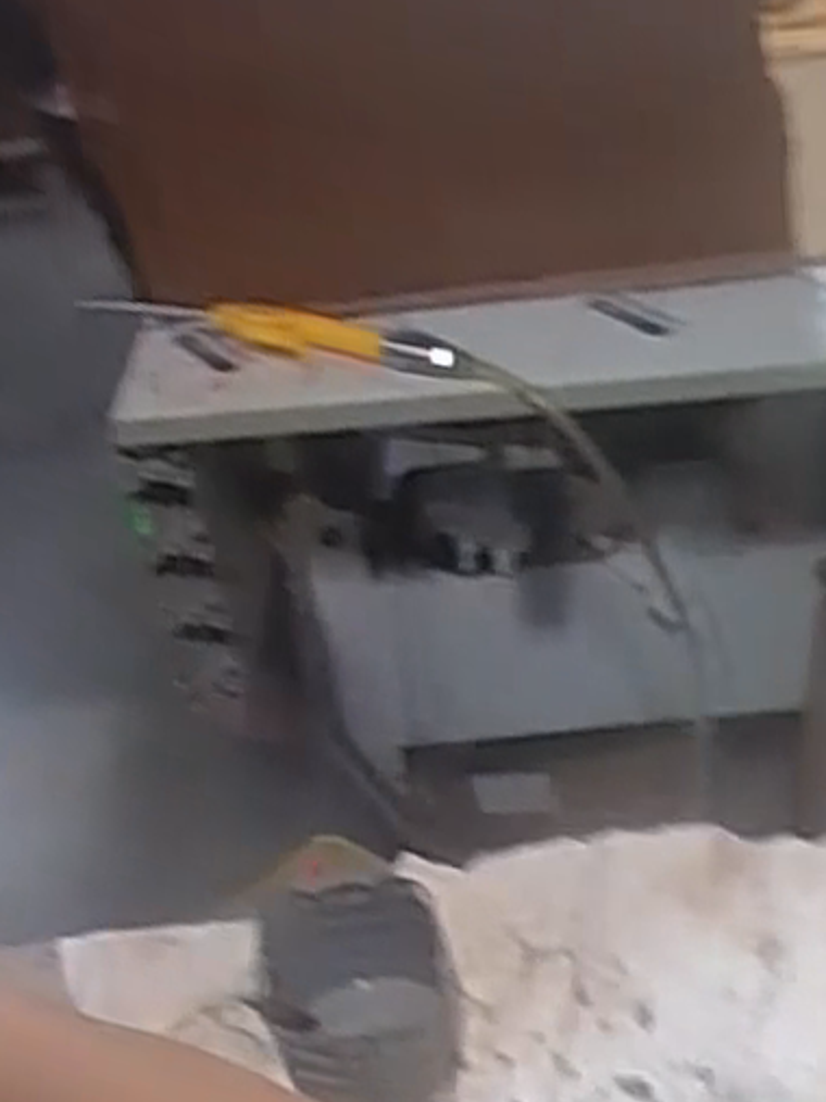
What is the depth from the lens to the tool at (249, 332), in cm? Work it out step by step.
Edges: (79, 301), (462, 365)
Physical span across the line of sight: about 28.3 cm
Apparent span = sqrt((462 - 79)^2 + (365 - 301)^2) = 388 px
Focal length: about 1540 px
Depth = focal length * physical span / apparent span = 1540 * 28.3 / 388 = 112.3 cm
